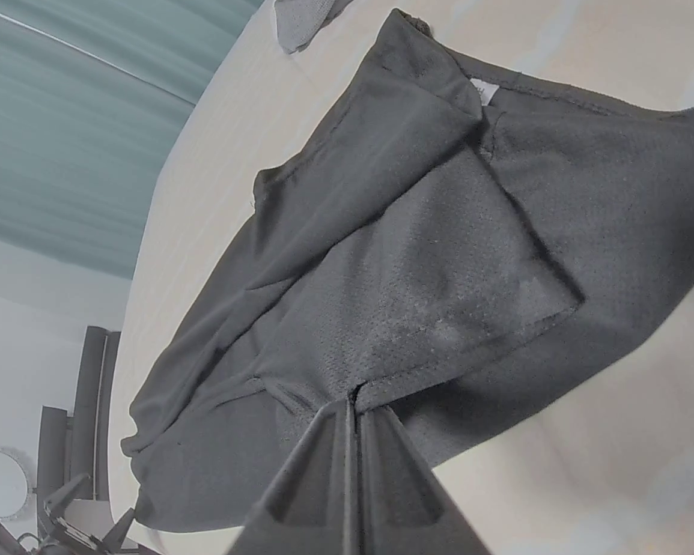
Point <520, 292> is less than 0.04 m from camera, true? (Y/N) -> N
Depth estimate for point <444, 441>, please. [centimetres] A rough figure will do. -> 10 cm
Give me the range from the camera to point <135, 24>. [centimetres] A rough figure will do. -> 97 cm
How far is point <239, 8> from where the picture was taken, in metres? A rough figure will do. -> 1.07 m
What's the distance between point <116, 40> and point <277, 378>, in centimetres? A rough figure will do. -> 176 cm
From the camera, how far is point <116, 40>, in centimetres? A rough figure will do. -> 99 cm
